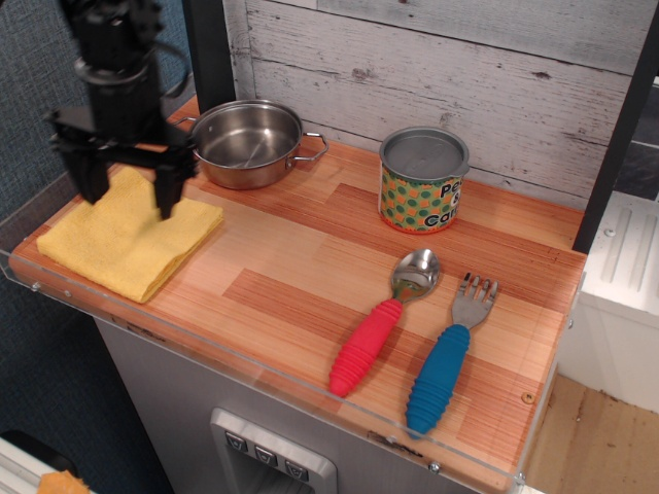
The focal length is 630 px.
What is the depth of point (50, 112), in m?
0.409
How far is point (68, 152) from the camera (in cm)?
41.2
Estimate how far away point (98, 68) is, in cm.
36.5
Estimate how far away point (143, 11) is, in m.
0.356
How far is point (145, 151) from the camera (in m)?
0.420
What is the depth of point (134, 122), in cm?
39.1
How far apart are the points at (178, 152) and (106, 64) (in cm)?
7.3
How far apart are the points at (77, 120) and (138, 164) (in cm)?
4.6
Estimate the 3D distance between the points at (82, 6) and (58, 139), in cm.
10.2
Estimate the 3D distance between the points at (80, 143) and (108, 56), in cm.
8.2
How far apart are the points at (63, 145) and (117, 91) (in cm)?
6.6
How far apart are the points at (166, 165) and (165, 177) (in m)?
0.009
